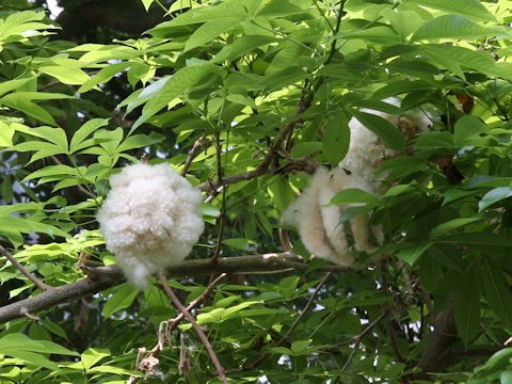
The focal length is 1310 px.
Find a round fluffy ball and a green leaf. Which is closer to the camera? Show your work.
Round fluffy ball: pixel (149, 220), depth ~ 165.0 cm
Green leaf: pixel (452, 29), depth ~ 148.2 cm
Compare the depths: 148.2 < 165.0
Closer: green leaf
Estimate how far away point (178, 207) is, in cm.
167.4
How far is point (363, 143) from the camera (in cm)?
174.7
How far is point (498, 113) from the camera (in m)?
1.777
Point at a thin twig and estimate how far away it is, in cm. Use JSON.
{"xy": [220, 228], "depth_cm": 178.5}
